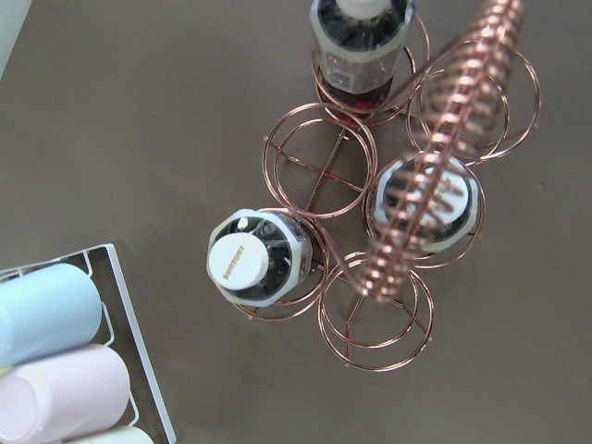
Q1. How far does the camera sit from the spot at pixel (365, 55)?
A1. It's roughly 28.1 cm from the lens.

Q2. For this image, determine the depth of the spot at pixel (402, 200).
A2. Somewhere near 20.3 cm.

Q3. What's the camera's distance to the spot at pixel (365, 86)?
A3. 33.2 cm from the camera.

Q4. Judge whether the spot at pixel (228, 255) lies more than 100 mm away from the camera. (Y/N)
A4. Y

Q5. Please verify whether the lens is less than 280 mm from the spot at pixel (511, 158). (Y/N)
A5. N

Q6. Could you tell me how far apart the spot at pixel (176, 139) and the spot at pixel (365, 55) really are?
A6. About 23.4 cm, straight-line.

